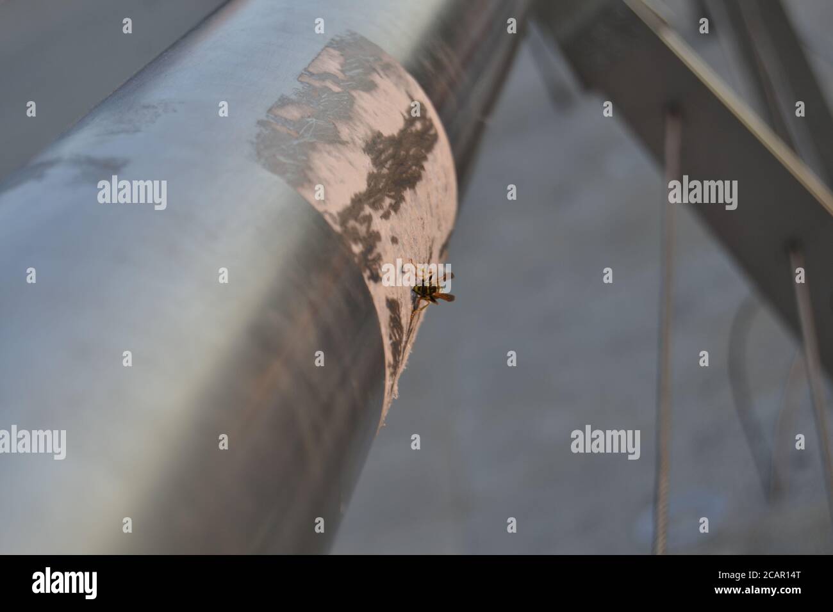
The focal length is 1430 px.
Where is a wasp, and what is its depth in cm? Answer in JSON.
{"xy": [430, 292], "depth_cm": 32.2}
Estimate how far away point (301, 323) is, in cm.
26.1
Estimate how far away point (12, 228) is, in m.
0.253
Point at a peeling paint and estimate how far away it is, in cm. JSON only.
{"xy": [368, 169], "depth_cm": 29.7}
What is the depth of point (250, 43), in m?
0.305
